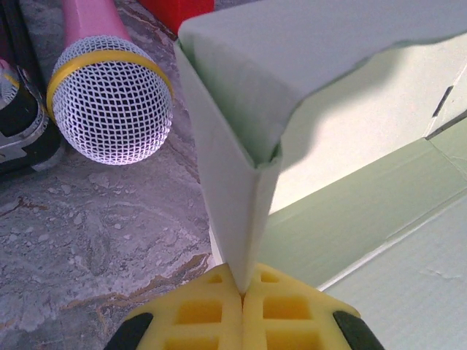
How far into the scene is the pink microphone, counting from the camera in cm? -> 10.9 centimetres.
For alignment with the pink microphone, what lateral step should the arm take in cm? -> Left: 5.0 centimetres.
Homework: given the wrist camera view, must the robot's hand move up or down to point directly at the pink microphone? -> Up.
